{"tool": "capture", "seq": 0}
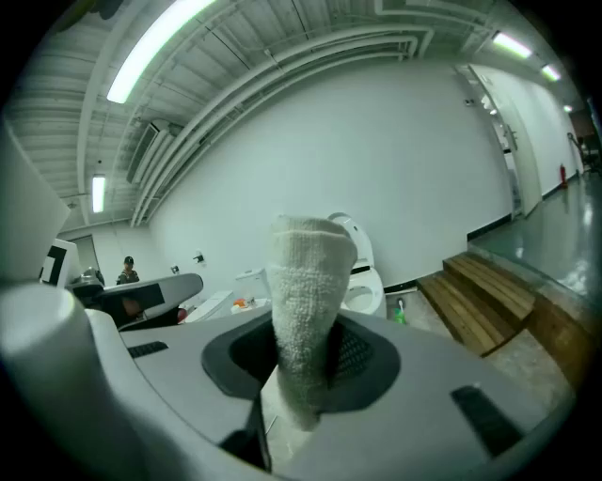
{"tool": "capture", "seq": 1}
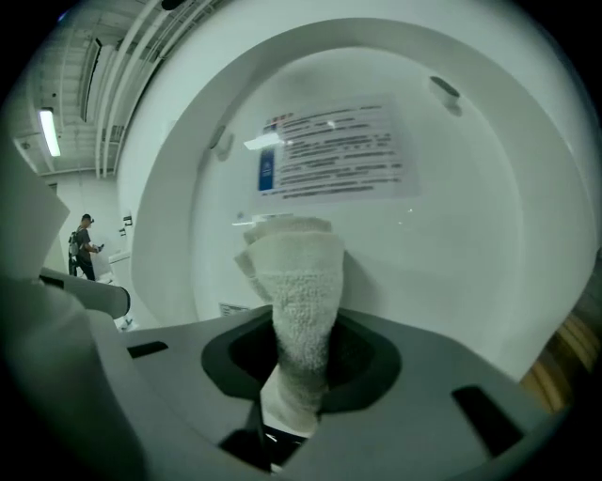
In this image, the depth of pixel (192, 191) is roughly 0.16 metres.
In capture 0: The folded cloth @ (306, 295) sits 0.07 metres from the camera.
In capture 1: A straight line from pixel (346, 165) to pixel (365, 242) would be 0.07 metres long.
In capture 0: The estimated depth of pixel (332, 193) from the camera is 1.32 metres.
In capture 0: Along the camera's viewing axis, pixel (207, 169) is 1.70 metres out.
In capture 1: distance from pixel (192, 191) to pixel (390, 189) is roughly 0.23 metres
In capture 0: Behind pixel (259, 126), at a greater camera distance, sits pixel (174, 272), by 1.08 metres.
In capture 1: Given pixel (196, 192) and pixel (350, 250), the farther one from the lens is pixel (196, 192).
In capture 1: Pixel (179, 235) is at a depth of 0.15 metres.
